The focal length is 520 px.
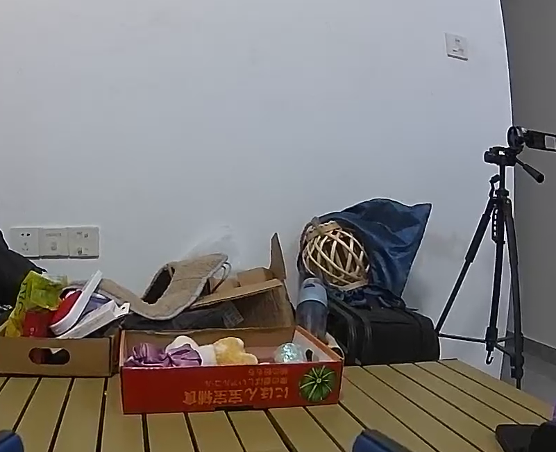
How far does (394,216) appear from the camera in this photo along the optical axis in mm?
1422

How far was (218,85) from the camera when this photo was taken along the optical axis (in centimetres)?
148.7

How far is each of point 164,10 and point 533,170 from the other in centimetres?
113.3

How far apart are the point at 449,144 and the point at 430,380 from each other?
3.324 ft

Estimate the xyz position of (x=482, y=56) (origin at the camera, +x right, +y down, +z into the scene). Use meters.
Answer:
(0.752, -0.628, 1.717)

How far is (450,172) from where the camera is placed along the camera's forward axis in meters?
1.678

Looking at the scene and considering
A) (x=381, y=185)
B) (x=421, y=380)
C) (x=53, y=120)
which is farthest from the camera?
(x=381, y=185)

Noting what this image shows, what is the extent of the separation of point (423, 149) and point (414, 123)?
3.53 inches

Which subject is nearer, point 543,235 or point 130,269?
point 130,269

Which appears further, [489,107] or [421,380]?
[489,107]

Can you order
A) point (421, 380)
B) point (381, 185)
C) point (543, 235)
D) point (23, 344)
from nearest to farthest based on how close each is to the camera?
point (23, 344) → point (421, 380) → point (381, 185) → point (543, 235)

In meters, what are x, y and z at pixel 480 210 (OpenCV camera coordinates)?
(0.706, -0.072, 1.710)

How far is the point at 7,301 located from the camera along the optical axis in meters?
1.116

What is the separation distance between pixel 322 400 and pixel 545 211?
2393 millimetres

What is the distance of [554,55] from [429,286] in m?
1.885

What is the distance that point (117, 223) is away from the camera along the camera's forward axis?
1.421 m

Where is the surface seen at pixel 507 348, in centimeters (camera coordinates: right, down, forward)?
(69.3, 33.1, 140.2)

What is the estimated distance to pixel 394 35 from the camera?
1629mm

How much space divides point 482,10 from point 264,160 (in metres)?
1.055

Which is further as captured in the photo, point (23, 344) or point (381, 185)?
point (381, 185)

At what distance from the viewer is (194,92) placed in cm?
146.9

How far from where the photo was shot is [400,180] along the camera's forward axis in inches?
64.18

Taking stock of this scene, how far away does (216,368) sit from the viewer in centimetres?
69.9
